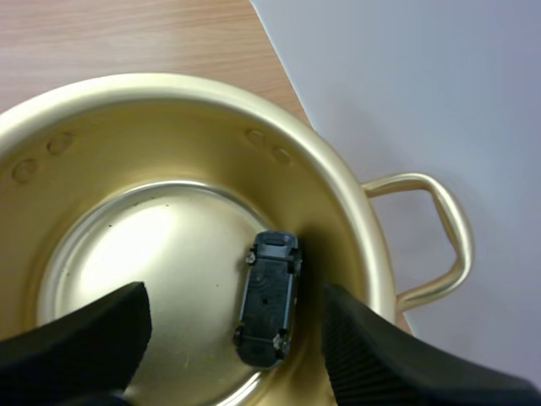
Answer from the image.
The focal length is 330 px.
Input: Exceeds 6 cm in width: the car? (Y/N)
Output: N
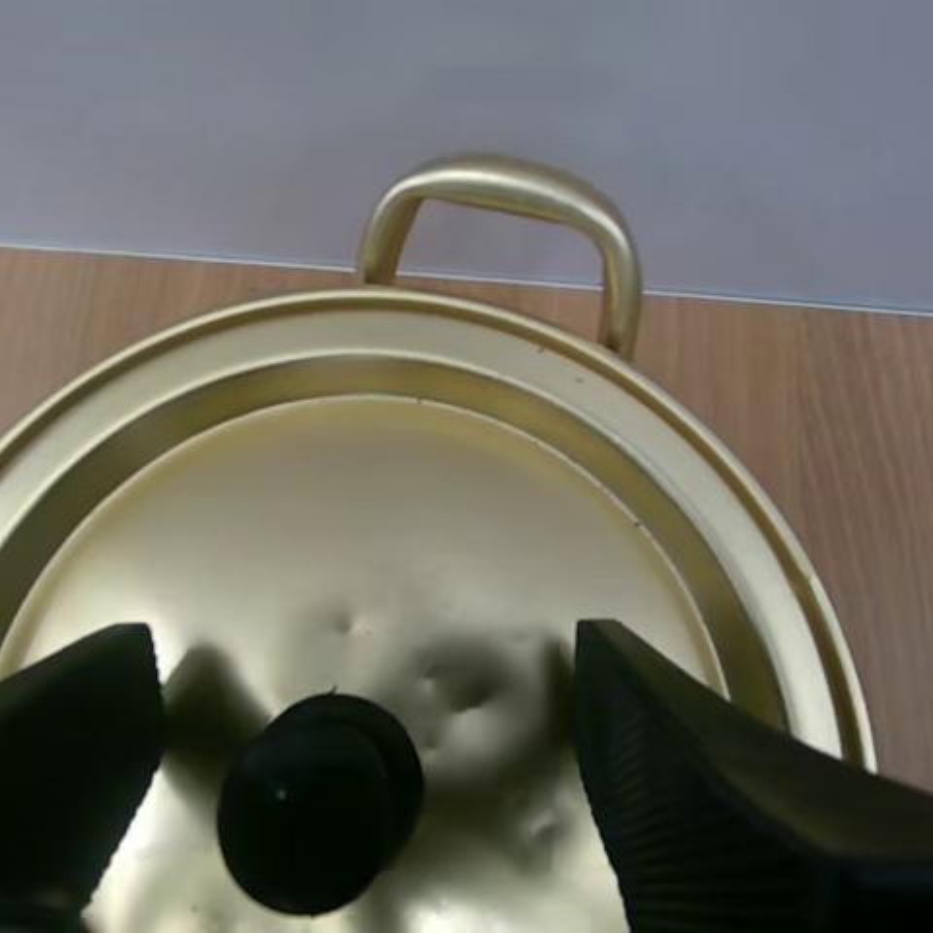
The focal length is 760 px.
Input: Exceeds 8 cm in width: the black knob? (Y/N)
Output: N
